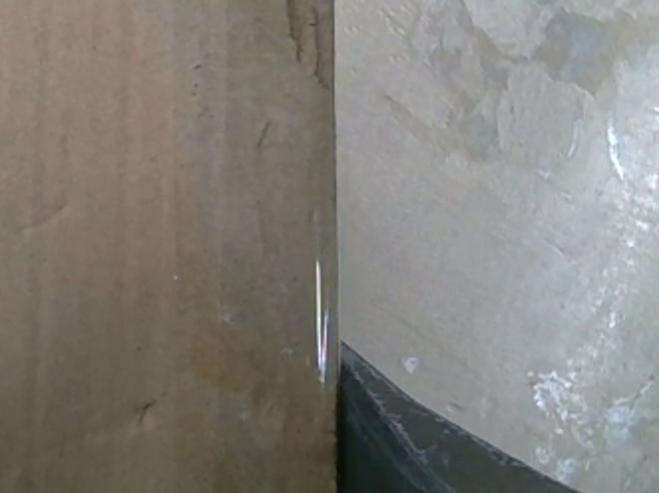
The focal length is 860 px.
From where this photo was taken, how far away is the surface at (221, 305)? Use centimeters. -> Depth: 11.2 cm.
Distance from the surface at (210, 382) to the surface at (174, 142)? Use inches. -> Roughly 1.3 in.
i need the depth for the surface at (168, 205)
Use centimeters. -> 11.2 cm, roughly.
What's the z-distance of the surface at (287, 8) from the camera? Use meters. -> Roughly 0.117 m.
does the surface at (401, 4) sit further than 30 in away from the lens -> No.
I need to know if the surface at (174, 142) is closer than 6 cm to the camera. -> No.
